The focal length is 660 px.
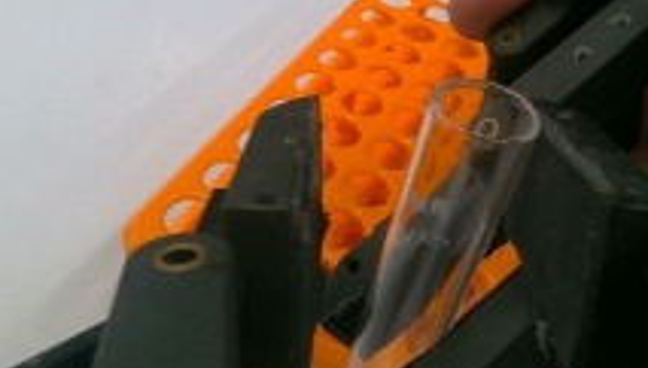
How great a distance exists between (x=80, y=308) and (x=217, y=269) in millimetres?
196

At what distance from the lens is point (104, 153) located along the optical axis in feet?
1.00

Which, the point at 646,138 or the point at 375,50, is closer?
the point at 646,138

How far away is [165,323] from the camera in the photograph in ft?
0.21

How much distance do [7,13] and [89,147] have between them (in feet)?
0.42

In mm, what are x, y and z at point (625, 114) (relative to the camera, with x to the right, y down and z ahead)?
(73, -17, 156)

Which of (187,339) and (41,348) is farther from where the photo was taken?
(41,348)

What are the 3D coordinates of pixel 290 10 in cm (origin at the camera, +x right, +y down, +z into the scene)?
(-2.1, -11.0, 41.1)

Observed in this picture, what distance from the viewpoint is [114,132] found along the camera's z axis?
31.6 cm

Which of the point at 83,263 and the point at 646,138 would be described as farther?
the point at 83,263

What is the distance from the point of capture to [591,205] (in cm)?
7.8

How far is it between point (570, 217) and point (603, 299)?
0.42 inches

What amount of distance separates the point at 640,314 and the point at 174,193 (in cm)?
17.5

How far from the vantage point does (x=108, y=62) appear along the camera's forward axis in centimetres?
35.4

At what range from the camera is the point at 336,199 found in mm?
235

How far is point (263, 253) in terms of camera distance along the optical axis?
0.08m

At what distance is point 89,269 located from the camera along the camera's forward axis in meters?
0.26
